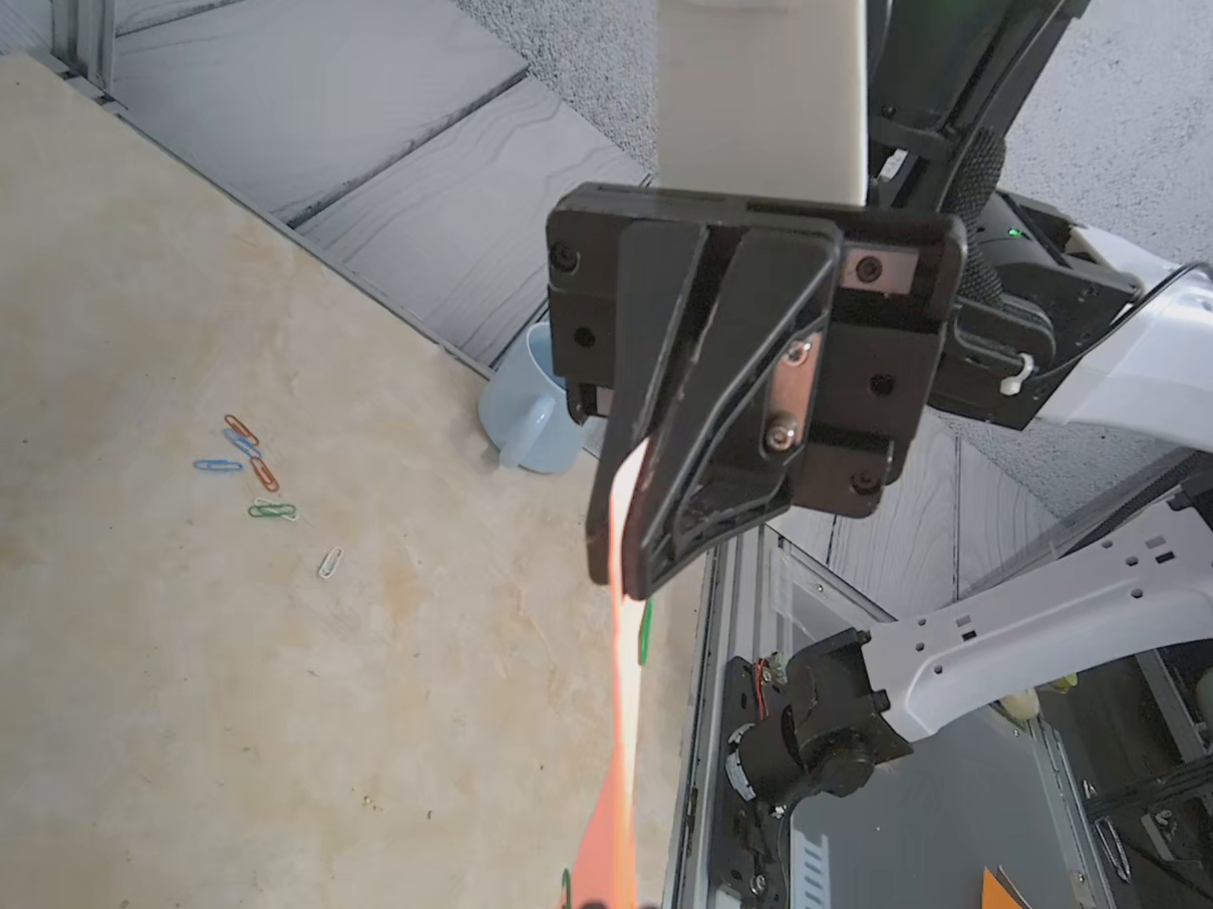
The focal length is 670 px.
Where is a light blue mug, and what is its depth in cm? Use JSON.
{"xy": [533, 431], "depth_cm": 56.8}
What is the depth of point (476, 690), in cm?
45.6
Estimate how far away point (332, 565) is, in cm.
44.5
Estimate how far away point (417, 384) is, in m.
0.588
